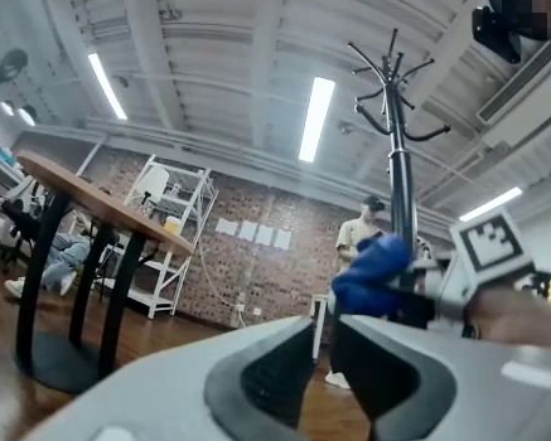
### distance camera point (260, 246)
2.67m, roughly.

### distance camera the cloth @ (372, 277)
0.20m, roughly.

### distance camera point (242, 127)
2.84m, roughly.

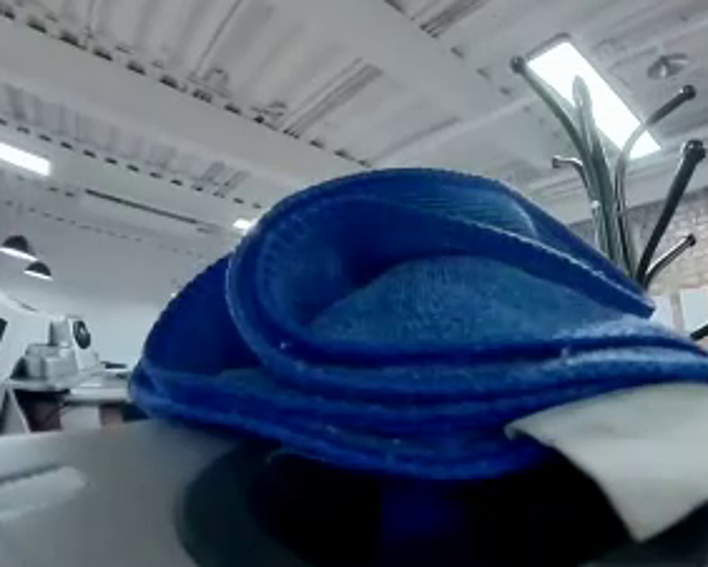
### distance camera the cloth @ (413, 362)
0.07m, roughly.

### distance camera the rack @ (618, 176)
0.39m, roughly.

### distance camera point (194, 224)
4.33m, roughly.

